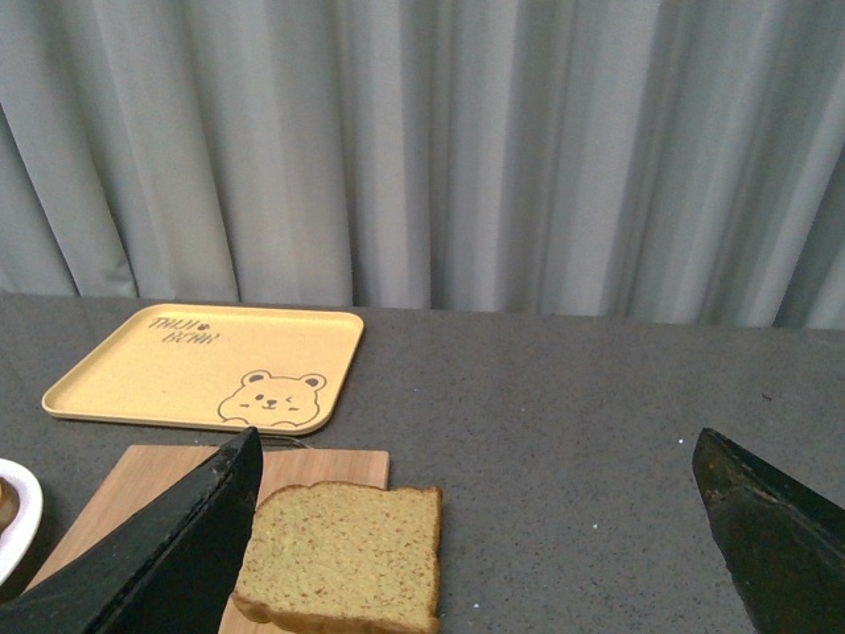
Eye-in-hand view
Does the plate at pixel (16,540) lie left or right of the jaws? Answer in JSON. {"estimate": "left"}
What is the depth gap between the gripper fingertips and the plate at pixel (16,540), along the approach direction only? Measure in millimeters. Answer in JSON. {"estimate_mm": 176}
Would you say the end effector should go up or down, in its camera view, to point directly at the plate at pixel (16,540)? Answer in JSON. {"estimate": "down"}
